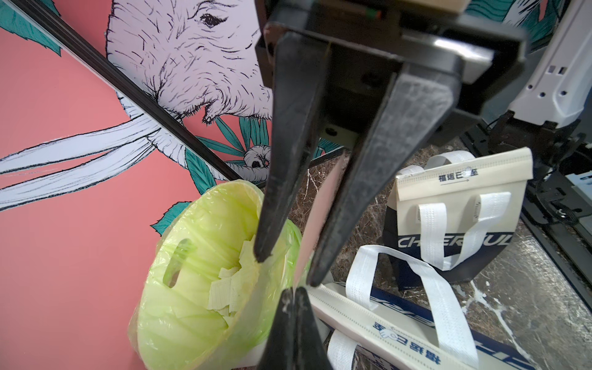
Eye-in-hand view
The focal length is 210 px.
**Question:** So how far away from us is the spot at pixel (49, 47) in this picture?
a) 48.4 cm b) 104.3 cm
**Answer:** a

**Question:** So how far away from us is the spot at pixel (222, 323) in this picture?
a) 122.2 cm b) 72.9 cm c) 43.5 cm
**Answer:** c

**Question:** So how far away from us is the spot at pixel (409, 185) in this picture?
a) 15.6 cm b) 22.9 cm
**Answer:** b

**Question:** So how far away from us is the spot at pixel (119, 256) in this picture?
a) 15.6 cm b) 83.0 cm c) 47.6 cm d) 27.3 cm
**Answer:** c

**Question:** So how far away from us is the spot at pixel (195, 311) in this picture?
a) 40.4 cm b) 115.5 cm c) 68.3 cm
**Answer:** a

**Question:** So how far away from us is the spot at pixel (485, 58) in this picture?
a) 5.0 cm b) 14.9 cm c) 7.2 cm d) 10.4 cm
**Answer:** c

